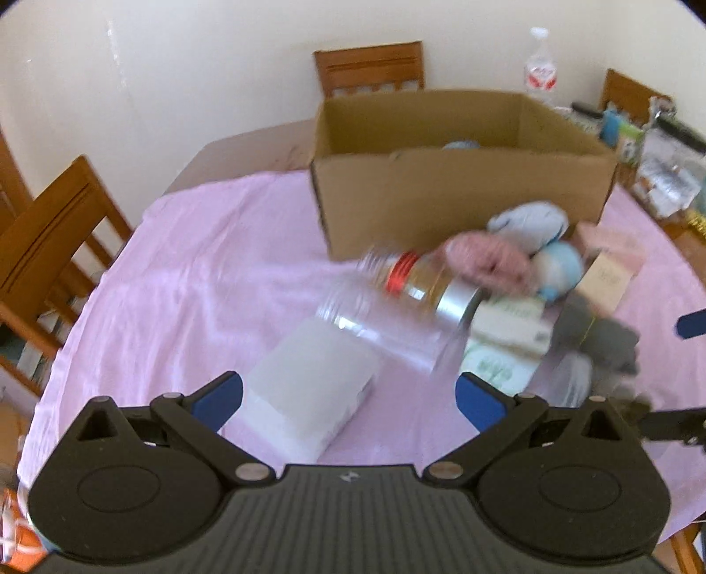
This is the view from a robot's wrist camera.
Input: Does the surface at (71, 275) sit beyond the 9.2 inches mark from the camera? Yes or no?
Output: yes
Input: Estimate the distance from the camera to the surface at (387, 55). In inches, please.
Output: About 36 inches.
Input: How far do you reckon the surface at (254, 231) is from the surface at (522, 220)? In inches, please.
Output: Around 11 inches.
Input: which is nearer, the surface at (522, 220) or the surface at (254, 231)
Output: The surface at (522, 220) is nearer the lens.
